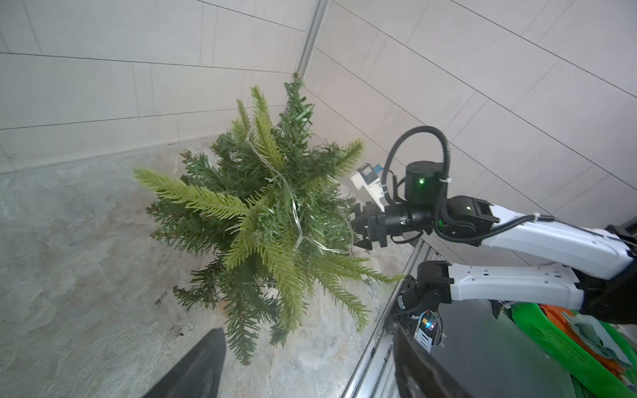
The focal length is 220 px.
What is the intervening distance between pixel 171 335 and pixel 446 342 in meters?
0.620

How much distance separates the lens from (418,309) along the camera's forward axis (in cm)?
53.4

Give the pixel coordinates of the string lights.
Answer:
[295, 214]

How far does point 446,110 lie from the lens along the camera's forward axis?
652 mm

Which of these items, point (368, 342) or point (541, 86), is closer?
point (368, 342)

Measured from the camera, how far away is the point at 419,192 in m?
0.416

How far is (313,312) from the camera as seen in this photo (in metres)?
0.480

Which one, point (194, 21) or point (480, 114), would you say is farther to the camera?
point (480, 114)

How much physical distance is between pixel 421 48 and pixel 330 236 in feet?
2.185

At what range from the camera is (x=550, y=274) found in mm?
420

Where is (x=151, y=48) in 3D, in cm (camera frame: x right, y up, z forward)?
(-35.2, 33.6, 49.7)

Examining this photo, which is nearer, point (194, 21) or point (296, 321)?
point (296, 321)

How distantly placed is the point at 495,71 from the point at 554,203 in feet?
1.175

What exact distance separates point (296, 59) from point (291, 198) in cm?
79.9

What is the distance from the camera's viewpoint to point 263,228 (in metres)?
0.168

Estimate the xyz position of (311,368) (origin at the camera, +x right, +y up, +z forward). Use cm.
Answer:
(0.5, -27.6, 41.1)

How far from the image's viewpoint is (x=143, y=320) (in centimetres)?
35.9

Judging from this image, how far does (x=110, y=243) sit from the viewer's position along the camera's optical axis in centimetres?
41.2
